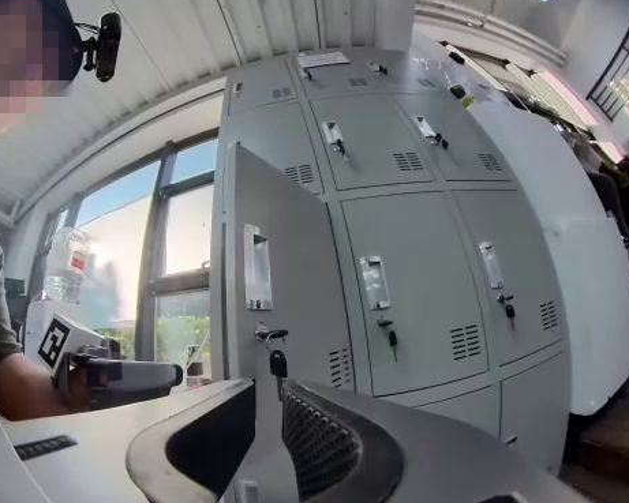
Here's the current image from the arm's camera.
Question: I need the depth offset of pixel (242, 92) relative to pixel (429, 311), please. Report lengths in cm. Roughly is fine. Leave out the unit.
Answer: 33

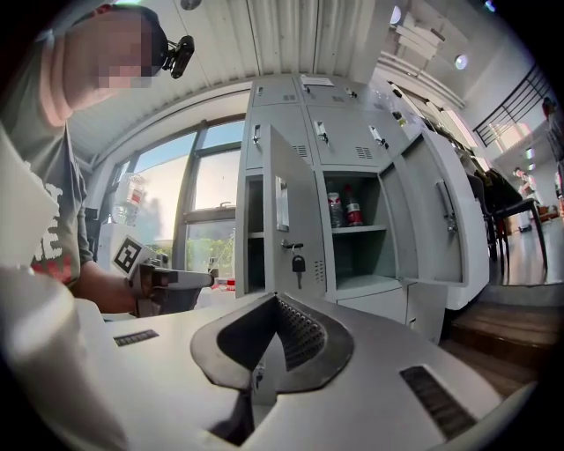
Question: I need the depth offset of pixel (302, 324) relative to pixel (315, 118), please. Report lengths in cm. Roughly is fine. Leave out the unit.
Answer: -46

